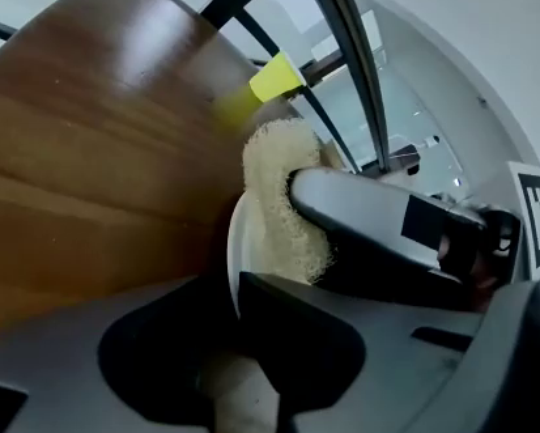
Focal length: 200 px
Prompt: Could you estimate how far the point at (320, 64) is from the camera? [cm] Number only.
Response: 201.4

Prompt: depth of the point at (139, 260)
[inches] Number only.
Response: 3.3

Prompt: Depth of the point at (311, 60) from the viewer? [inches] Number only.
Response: 81.7

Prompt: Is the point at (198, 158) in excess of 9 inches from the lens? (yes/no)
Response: no

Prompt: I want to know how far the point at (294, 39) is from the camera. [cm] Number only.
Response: 174.0

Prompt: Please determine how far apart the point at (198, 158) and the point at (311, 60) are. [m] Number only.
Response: 2.786

